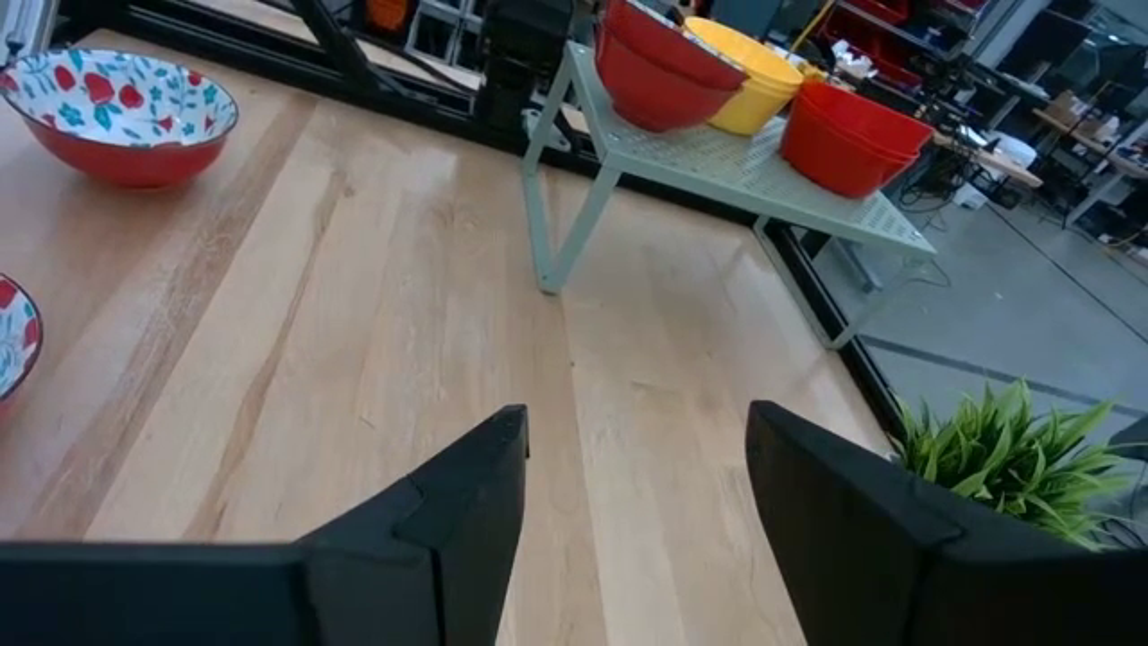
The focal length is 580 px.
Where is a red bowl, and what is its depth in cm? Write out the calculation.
Pixel: (664, 101)
Edge pixels: (597, 65), (709, 117)
Size in pixels = sqrt((709 - 597)^2 + (117 - 65)^2) = 123 px
Real size ≈ 9.1 cm
Distance from the camera = focal length * real size / size in pixels = 580 * 9.1 / 123 = 42.9 cm
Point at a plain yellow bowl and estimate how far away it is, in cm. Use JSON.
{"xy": [759, 99], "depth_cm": 49.6}
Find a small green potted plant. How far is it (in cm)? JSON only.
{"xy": [1001, 454], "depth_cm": 30.9}
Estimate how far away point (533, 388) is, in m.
0.393
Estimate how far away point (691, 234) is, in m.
0.654
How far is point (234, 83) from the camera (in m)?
0.527
